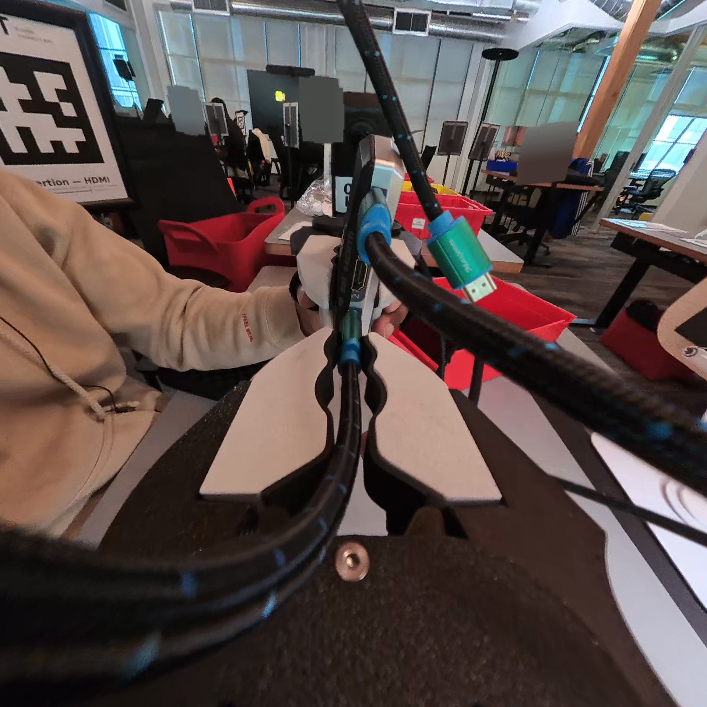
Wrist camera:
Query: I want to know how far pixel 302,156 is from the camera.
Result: 2798 millimeters.
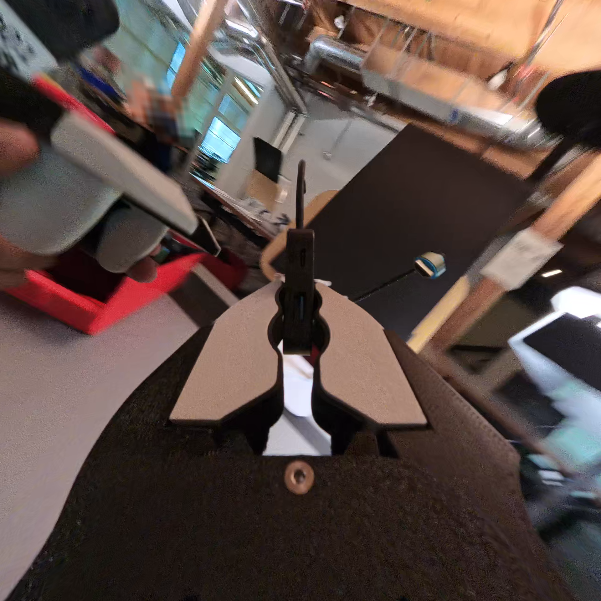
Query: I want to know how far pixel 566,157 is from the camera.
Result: 2810 millimeters.
